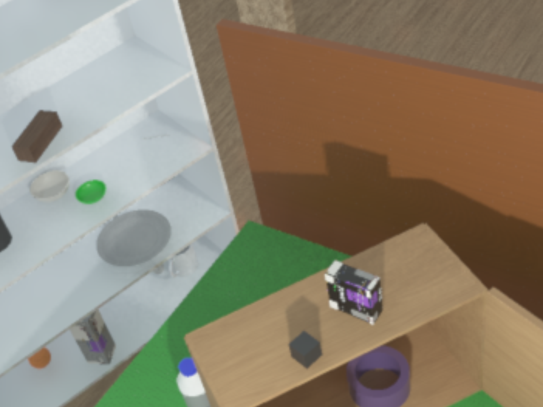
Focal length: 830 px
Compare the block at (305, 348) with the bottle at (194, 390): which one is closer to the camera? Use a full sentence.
Between the block at (305, 348) and the bottle at (194, 390), the one that comes first in depth is the block.
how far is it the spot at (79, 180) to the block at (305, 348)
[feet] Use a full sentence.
The 3D distance between the spot at (79, 180) and the block at (305, 348) comes to 3.9 feet.
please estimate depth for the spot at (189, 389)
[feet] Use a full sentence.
The camera sees the spot at (189, 389) at a depth of 4.5 feet.
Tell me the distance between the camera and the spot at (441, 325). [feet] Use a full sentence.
The spot at (441, 325) appears at a camera distance of 4.7 feet.
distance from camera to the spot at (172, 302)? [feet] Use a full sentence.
As far as I can tell, the spot at (172, 302) is 8.1 feet from the camera.
